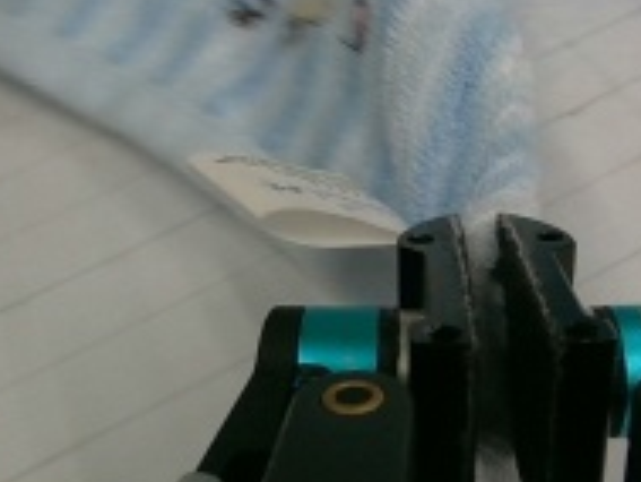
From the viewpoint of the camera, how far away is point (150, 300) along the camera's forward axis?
0.160 meters

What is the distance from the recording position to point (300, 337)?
0.281 feet

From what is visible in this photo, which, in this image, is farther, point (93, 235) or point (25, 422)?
point (93, 235)

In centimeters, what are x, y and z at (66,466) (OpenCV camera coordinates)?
(-4.7, 4.2, 14.2)

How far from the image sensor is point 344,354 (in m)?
0.083

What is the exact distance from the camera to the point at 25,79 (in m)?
0.211

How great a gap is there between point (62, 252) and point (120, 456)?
54 mm

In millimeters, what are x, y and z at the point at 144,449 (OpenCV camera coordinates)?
(-32, 39, 140)

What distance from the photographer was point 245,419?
77 mm

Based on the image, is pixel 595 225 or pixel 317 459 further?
pixel 595 225

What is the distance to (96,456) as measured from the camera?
14.2 cm

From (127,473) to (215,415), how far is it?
18mm

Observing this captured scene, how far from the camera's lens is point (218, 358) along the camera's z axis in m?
0.149

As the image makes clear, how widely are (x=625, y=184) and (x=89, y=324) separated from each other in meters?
0.117

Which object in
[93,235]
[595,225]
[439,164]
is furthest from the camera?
[93,235]

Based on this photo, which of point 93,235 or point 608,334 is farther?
point 93,235

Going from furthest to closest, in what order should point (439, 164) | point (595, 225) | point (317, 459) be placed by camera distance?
1. point (595, 225)
2. point (439, 164)
3. point (317, 459)

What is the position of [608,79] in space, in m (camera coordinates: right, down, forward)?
(0.069, -0.038, 0.169)

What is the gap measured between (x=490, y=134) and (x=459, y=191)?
0.035 feet

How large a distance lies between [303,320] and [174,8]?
15.0cm

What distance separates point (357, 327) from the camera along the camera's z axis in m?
0.086

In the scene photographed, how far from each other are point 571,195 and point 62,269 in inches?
4.43

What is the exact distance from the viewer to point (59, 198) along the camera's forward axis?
0.184 m
